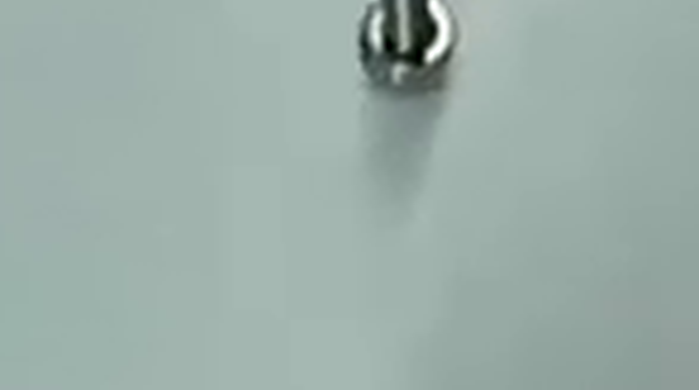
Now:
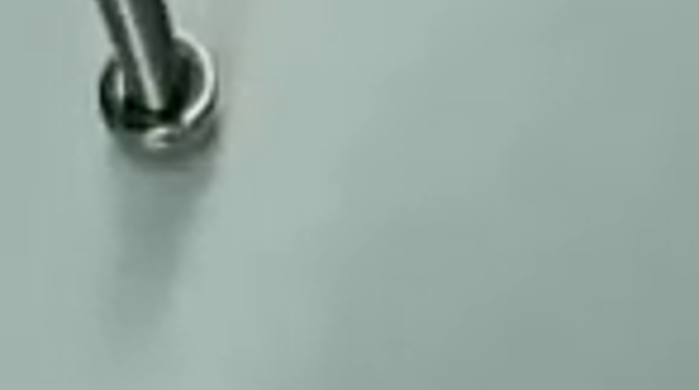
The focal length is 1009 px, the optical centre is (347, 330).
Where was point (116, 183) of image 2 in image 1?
[367, 110]
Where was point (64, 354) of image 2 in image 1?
[325, 240]
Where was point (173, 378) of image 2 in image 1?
[414, 261]
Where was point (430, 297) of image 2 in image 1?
[613, 206]
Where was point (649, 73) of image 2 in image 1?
out of view
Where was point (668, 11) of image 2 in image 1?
out of view
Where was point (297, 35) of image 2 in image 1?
out of view
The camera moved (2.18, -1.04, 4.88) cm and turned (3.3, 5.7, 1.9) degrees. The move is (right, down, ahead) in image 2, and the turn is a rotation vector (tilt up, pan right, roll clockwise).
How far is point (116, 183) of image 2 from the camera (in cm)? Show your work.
In image 1: (367, 110)
Lens distortion: small
With the camera's turn undone = (367, 110) rotated by (-3.3, -5.7, -1.9) degrees = (260, 171)
Parallax in x = 260 - 116 = 144 px
Pixels from centre = 260 - 347 = -87 px
Depth = (focal length * move right - pixels from centre * move ahead) / parallax = (1009 * 2.18 - (-87) * 4.88) / 144 = (2199.62 - (-424.56)) / 144 = 2624.18 / 144 = 18.2 cm
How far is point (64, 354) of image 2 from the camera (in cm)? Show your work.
In image 1: (325, 240)
Lens distortion: too large to triangulate
Depth: about 16.8 cm
